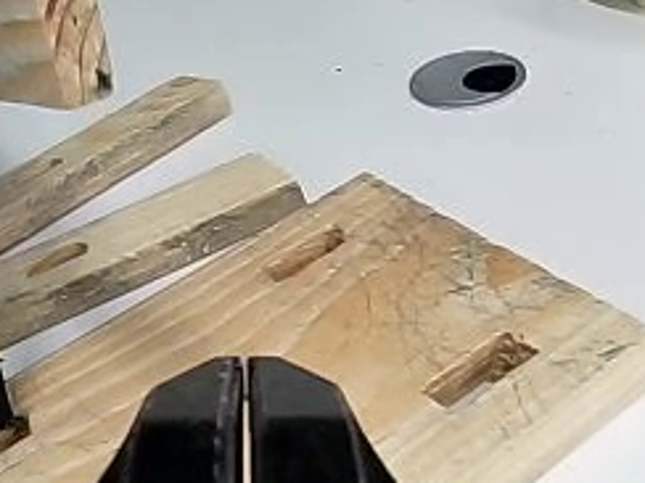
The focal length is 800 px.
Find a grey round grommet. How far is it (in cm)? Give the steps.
Position in the image: (469, 77)
Endpoints: (411, 79), (524, 79)
Span in pixels = 524 - 411 = 113 px
True span: about 5.9 cm
Distance from the camera = focal length * true span / span in pixels = 800 * 5.9 / 113 = 41.8 cm
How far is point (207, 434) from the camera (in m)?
0.075
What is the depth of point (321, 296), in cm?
29.2
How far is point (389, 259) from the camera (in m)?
0.298
